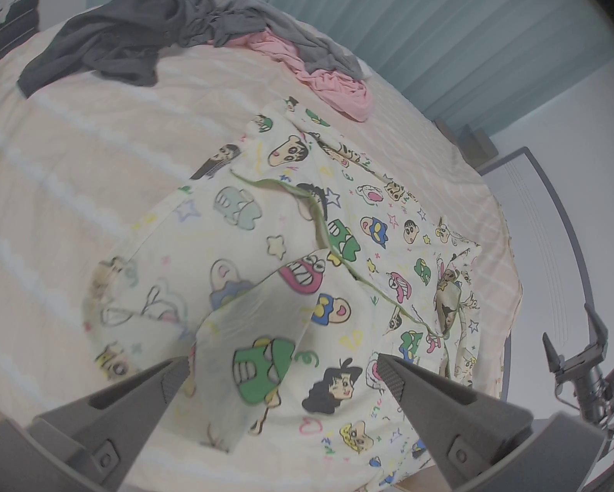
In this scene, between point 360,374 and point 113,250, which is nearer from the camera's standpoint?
point 113,250

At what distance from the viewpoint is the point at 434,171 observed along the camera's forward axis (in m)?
0.56

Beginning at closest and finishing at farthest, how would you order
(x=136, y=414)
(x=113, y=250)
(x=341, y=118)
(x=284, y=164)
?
(x=136, y=414), (x=113, y=250), (x=284, y=164), (x=341, y=118)

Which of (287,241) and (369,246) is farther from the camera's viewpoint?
(369,246)

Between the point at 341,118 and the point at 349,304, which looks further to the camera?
the point at 341,118

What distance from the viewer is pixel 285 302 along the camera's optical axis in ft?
0.49

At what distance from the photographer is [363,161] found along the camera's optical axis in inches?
11.92

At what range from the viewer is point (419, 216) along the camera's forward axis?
0.36 meters

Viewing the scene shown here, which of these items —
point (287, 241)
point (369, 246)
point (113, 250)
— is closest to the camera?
point (113, 250)

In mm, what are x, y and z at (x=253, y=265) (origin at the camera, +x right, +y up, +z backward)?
(-45, -17, -166)

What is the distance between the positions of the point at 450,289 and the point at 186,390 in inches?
15.23

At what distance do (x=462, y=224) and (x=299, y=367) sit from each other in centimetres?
64.9

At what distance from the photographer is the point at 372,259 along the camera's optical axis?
251mm

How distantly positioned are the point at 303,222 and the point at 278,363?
12.9 centimetres

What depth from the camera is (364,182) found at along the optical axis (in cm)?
30.2

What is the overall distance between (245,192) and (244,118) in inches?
4.72

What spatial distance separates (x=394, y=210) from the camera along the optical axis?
31.8cm

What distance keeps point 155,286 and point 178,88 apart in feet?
0.84

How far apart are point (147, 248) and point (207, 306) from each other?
6.7 cm

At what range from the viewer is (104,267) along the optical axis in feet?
0.34

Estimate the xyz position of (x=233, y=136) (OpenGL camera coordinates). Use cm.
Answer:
(-8.2, 12.8, -20.6)

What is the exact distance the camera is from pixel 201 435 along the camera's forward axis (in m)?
0.10

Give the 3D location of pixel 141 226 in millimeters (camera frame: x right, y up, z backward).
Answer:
(-132, 18, -128)
